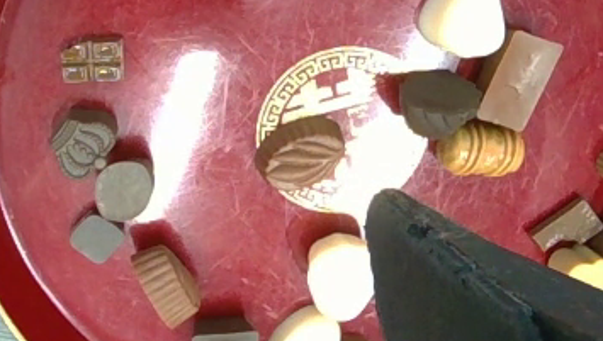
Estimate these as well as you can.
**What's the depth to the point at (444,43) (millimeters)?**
The point at (444,43) lies at roughly 284mm from the camera.

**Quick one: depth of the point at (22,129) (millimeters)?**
The estimated depth of the point at (22,129) from the camera is 273mm.

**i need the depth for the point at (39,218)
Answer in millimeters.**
The camera sees the point at (39,218) at a depth of 287mm.

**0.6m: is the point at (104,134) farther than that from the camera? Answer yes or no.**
No.

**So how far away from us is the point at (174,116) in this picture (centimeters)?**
Along the camera's viewing axis, the point at (174,116) is 28.5cm out.

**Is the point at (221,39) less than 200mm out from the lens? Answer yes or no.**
No.

